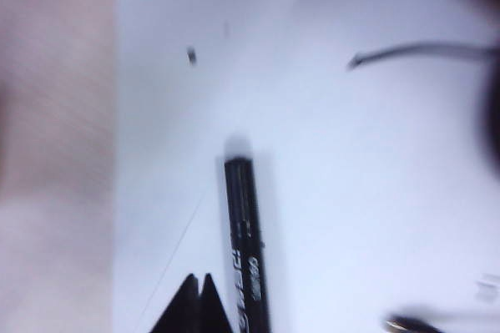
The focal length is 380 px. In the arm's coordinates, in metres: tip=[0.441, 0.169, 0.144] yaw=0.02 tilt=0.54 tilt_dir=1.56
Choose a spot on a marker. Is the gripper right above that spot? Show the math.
Marker: pixel (246, 244)
Going straight down, the gripper lands at: (219, 197)
Offset right in the picture ≈ 0.015 m
Offset up in the picture ≈ -0.021 m
Picture right, in the arm's axes = (cos(yaw), sin(yaw)) = (cos(0.02), sin(0.02)) = (1.000, 0.020)
Picture up, in the arm's axes = (-sin(yaw), cos(yaw)) = (-0.020, 1.000)
Move = offset right × picture right + offset up × picture up = 0.015 × (1.000, 0.020) + (-0.021) × (-0.020, 1.000) = (0.015, -0.021) m
Goal = tip + move = (0.441, 0.169) + (0.015, -0.021) = (0.456, 0.148) m
Length of the move = √(0.015² + (-0.021)²) = 0.026 m
Lined up (within 0.02 m)? 0.026 ≥ 0.02, so no
